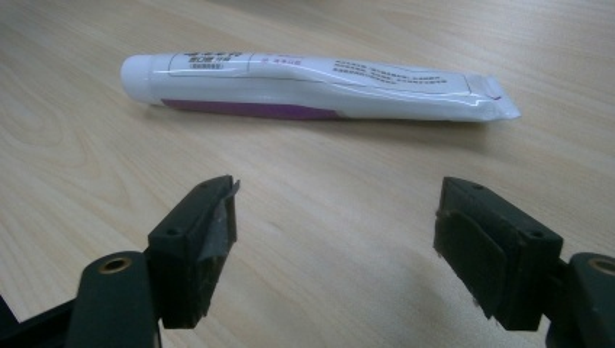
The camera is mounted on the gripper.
[request] Is the separation between the spot at pixel (563,234) and the camera under 20 cm?
[reply] Yes
[request] Hey, which is nearer the camera, the spot at pixel (554,332) or the spot at pixel (264,264)?
[reply] The spot at pixel (554,332)
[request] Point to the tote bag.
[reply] I don't see any tote bag in this image.
[request] At what distance from the camera does the tube at (312,87) appear?
[reply] About 15.3 cm
